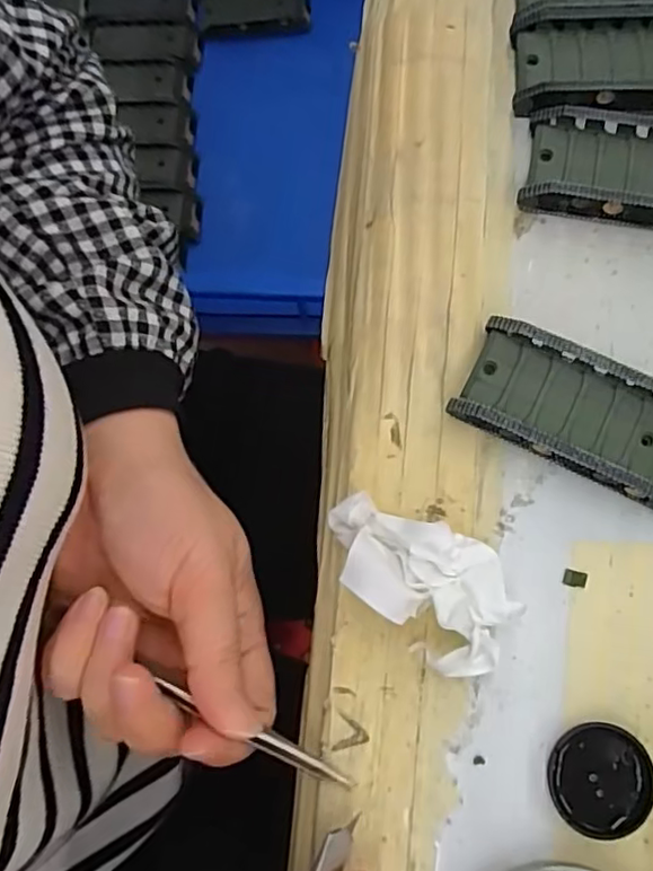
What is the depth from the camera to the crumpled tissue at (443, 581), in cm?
23.3
